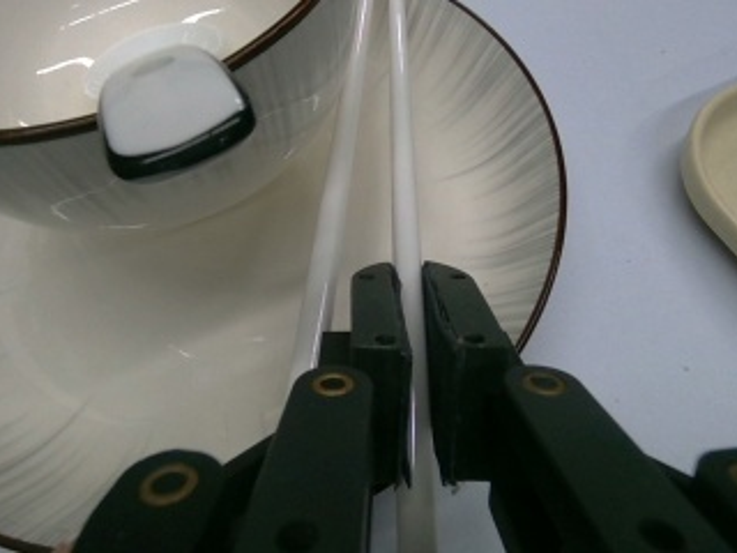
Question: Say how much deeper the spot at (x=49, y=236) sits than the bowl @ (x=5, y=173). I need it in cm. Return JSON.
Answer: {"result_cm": 6.3}

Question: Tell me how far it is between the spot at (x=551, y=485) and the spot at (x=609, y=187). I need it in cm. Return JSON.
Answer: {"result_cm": 12.4}

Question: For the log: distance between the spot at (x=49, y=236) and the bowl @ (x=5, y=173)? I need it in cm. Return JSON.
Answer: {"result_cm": 7.2}

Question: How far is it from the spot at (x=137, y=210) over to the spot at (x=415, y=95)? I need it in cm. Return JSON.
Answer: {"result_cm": 9.8}

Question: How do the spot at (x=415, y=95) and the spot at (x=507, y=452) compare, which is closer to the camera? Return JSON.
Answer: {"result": "spot at (x=507, y=452)"}

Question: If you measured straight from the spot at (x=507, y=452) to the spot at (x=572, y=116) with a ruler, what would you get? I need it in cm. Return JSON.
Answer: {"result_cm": 13.5}

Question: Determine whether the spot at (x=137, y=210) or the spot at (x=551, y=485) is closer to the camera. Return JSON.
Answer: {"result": "spot at (x=551, y=485)"}

